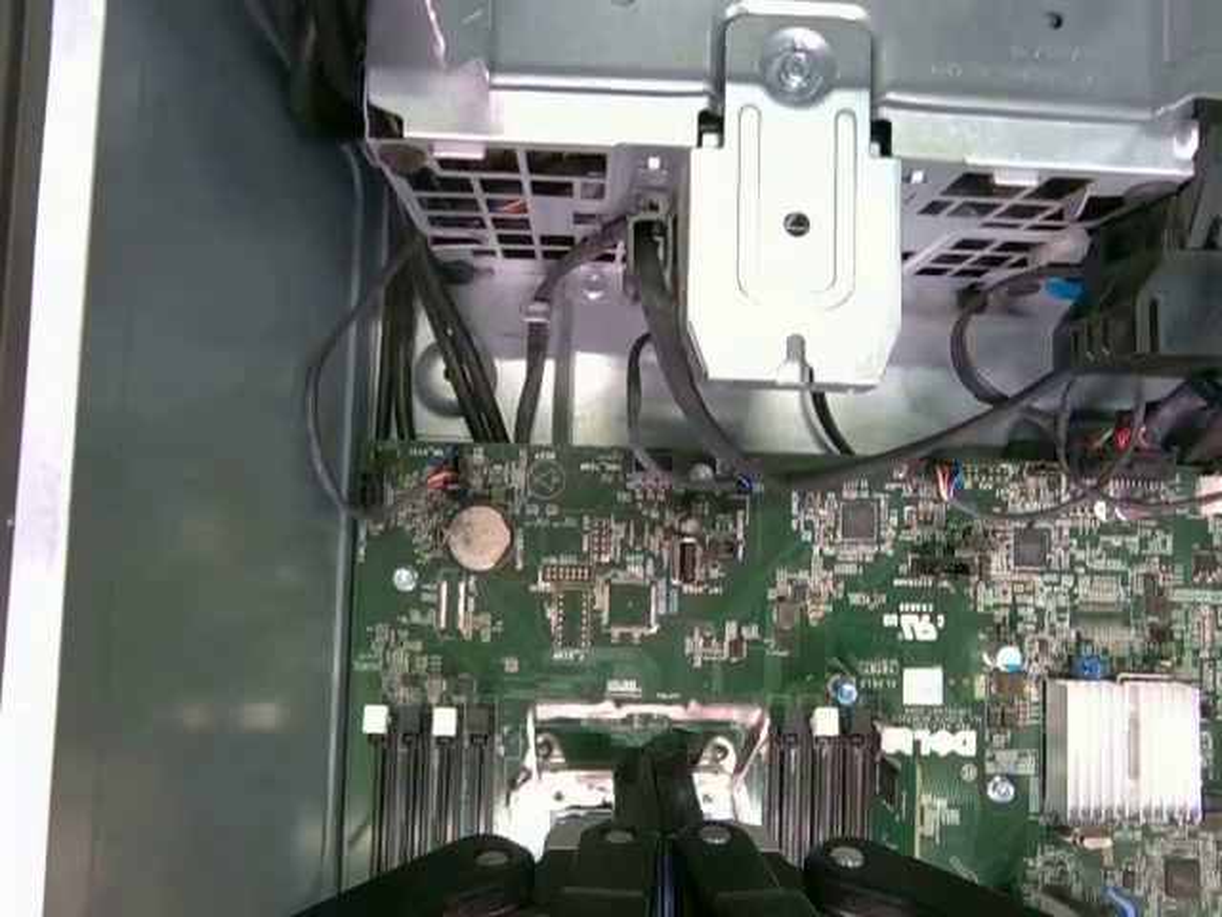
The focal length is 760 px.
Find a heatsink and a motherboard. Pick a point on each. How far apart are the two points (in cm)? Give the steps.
Heatsink: at (1121, 740), depth ≈ 24.1 cm
Motherboard: at (875, 663), depth ≈ 24.8 cm
Gap across the image ≈ 8.1 cm
Depth gap = 24.8 − 24.1 = 0.7 cm
Distance = √(gap across the image² + depth gap²) = √(8.1² + 0.7²) = 8.1 cm
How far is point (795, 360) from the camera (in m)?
0.170
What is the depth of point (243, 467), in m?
0.168
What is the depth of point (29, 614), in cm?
9.4
